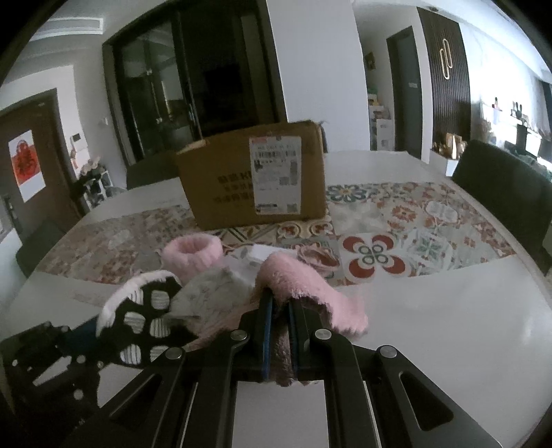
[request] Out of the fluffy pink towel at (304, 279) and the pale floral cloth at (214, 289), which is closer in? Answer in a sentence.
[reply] The fluffy pink towel is in front.
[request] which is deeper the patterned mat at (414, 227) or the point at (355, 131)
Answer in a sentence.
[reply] The point at (355, 131) sits farther back.
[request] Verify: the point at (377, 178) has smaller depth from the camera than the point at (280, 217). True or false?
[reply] False.
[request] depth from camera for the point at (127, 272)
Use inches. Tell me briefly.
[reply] About 12 inches from the camera.
